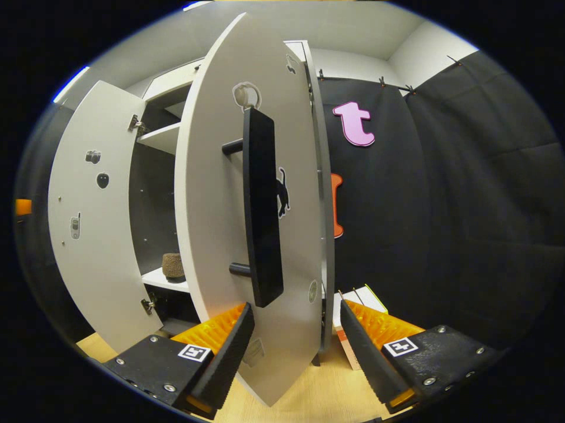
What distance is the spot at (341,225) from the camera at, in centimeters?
72.7 centimeters.
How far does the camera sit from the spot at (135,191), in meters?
0.415 meters.
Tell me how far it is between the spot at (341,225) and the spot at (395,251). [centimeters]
28.6 centimeters.
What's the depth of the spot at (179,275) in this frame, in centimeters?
37.8 centimeters.
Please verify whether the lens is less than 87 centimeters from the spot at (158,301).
Yes.
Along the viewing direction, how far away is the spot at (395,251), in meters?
0.693 meters.
